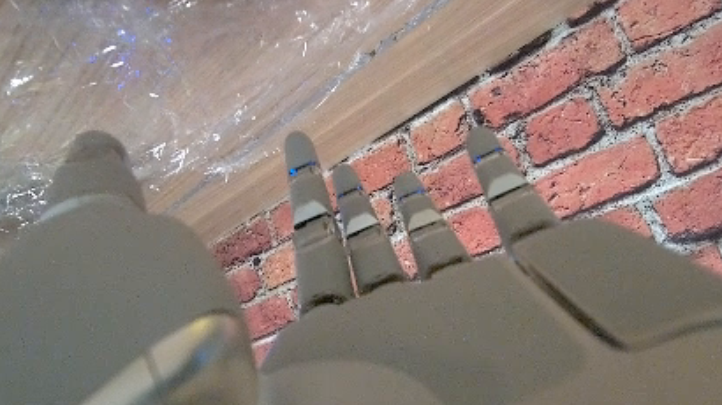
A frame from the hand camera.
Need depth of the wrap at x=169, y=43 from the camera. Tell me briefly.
Somewhere near 20.7 centimetres.
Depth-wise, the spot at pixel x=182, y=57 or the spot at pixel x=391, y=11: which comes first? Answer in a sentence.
The spot at pixel x=182, y=57 is closer to the camera.
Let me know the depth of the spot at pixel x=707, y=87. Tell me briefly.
Approximately 47.2 centimetres.
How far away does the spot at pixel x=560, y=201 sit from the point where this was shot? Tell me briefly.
Around 53.7 centimetres.
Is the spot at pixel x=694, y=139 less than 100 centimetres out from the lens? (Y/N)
Y.
